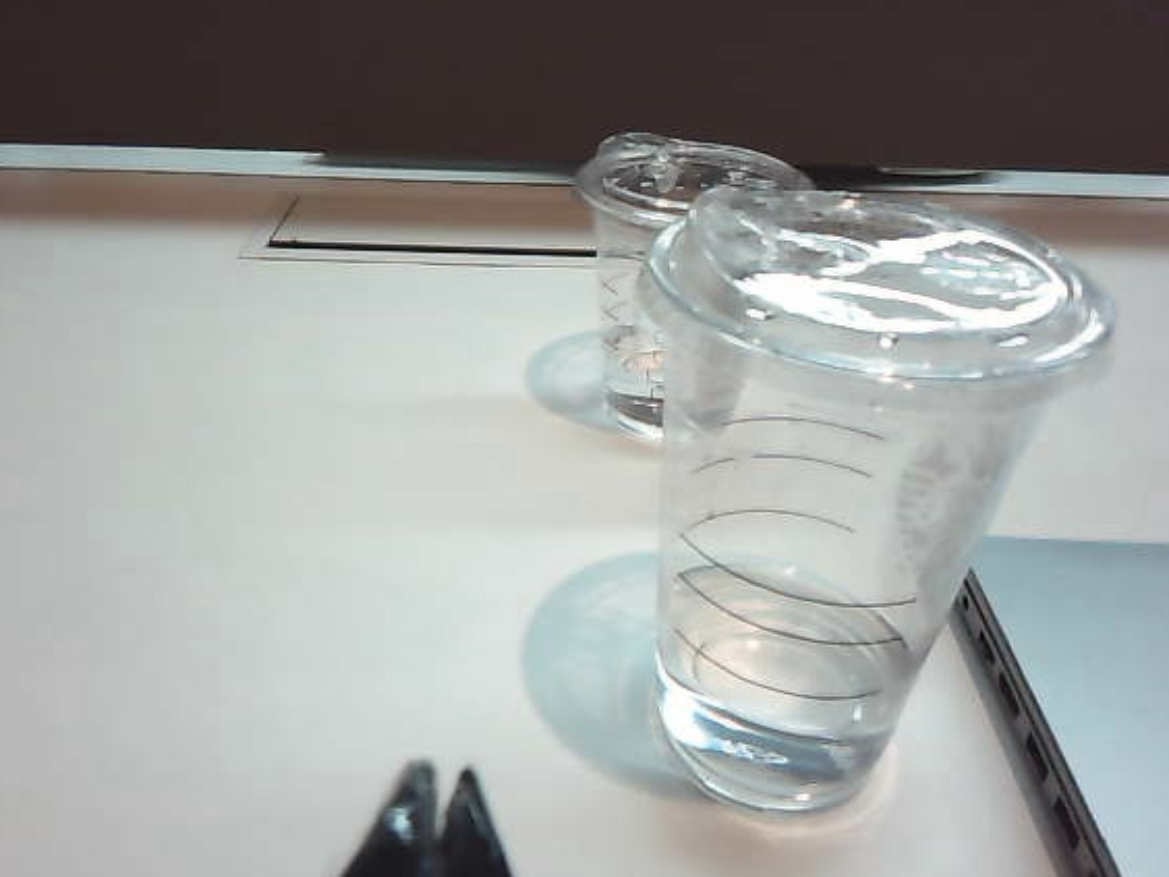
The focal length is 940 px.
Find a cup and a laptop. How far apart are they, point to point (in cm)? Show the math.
Cup: at (871, 351), depth ≈ 17.1 cm
Laptop: at (1072, 623), depth ≈ 29.3 cm
Gap in the image plane ≈ 12.9 cm
Depth gap = 29.3 − 17.1 = 12.2 cm
Distance = √(gap in the image plane² + depth gap²) = √(12.9² + 12.2²) = 17.8 cm
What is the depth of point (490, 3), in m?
0.606
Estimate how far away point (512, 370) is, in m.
0.465
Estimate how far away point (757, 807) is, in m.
0.258
